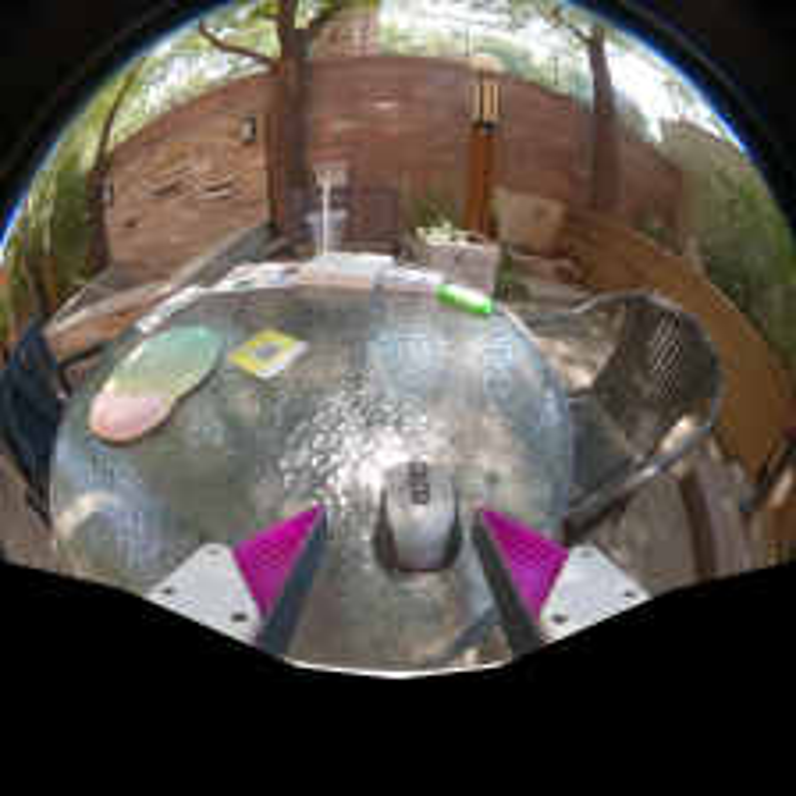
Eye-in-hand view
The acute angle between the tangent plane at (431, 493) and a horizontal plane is 11°.
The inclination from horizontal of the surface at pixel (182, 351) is 1°.
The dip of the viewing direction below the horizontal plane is 44°.
